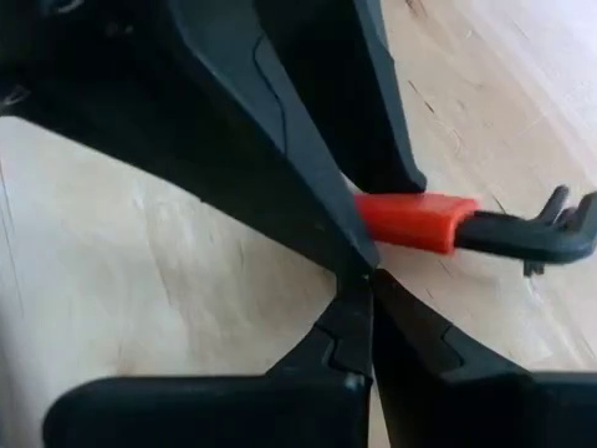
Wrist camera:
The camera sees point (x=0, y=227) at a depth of 5.7 in.
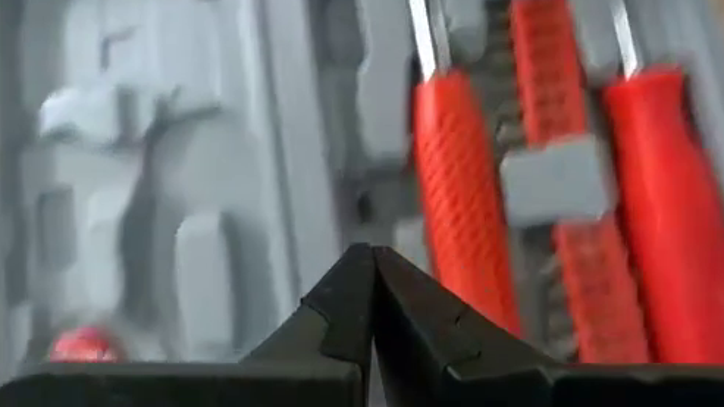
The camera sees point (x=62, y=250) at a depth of 7.2 in.
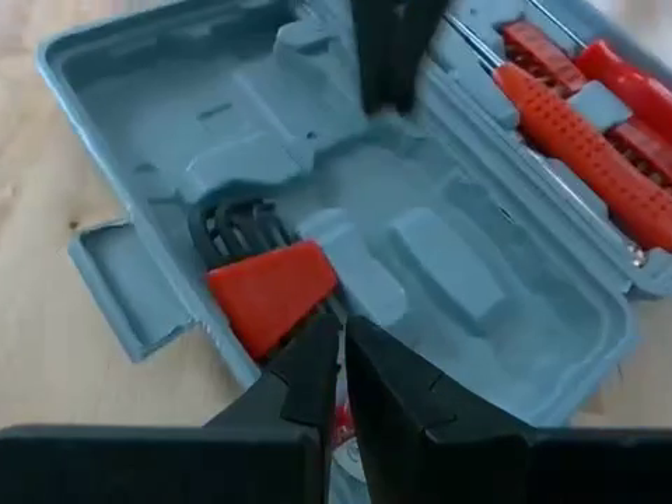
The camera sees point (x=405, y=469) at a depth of 2.5 in.
